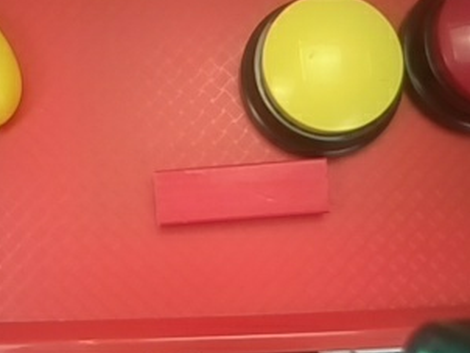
1. What's the actual width across the flat red rectangular block? Tell me briefly.
Just about 0.030 m.
2. How far off is the flat red rectangular block from whoever took this picture? Answer in a sentence.
Its depth is about 0.287 m.
